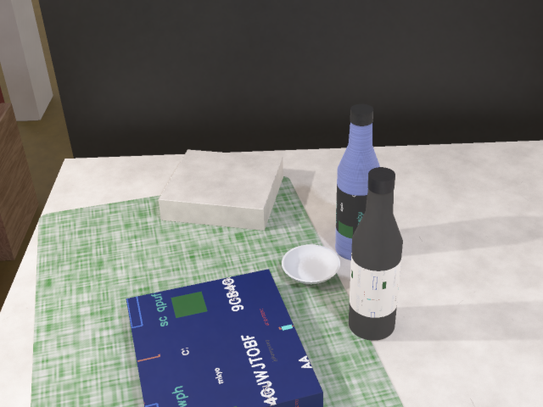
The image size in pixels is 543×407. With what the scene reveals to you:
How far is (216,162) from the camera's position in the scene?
1187mm

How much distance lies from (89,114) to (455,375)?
2.746 ft

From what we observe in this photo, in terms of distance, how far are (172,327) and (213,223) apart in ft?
0.845

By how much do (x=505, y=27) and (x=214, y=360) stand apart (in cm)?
81.3

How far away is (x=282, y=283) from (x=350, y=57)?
496mm

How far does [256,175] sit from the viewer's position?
1.148 m

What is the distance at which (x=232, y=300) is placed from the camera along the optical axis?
3.022 ft

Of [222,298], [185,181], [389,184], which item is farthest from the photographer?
[185,181]

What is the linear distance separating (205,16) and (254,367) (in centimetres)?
66.8

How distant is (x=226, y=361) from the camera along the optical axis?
0.835 meters

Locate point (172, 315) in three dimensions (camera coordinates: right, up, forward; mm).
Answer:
(-126, -143, 901)

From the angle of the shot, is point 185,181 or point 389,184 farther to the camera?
point 185,181

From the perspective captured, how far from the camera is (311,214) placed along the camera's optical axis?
1.128m

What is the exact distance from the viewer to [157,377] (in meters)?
0.818

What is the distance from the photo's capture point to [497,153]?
1.262 metres

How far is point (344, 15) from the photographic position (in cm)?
124.1

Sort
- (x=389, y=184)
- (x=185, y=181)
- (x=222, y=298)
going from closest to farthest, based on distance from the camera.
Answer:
(x=389, y=184)
(x=222, y=298)
(x=185, y=181)

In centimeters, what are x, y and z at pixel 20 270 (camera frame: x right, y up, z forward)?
(-36.8, -9.9, 103.6)

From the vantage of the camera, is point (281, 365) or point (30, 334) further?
point (30, 334)

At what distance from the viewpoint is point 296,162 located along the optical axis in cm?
126.0

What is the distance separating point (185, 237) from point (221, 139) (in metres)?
0.343

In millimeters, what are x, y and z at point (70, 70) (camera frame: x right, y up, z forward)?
(-366, 242, 1289)

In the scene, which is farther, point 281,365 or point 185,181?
point 185,181
